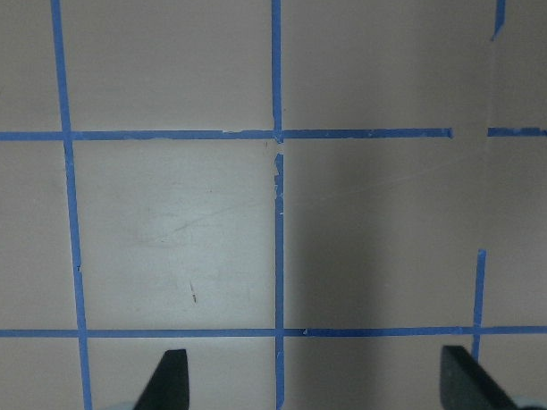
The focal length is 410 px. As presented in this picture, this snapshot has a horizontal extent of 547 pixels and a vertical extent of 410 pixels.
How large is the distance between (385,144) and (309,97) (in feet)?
0.329

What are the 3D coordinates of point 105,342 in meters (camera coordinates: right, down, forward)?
(-0.205, 0.168, 0.507)

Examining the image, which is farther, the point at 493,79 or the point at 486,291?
the point at 486,291

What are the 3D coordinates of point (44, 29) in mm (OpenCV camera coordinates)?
(-249, -190, 453)

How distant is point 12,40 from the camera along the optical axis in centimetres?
45.5

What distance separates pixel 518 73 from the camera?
453 mm

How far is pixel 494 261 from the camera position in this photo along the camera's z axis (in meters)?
0.485

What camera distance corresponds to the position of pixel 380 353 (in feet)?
1.655

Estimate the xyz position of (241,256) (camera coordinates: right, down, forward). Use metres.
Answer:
(-0.037, 0.061, 0.489)

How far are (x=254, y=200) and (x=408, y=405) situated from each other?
321 mm

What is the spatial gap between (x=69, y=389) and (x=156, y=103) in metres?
0.370

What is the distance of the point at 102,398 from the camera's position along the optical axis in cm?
51.9

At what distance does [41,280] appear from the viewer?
49.6cm

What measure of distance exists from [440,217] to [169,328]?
0.348 m

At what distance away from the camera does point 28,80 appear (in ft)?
1.513

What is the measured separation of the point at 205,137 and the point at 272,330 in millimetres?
243

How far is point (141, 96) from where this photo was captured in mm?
462

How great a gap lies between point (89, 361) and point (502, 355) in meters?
0.508

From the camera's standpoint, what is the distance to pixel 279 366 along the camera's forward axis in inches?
20.04

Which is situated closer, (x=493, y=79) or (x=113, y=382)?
(x=493, y=79)
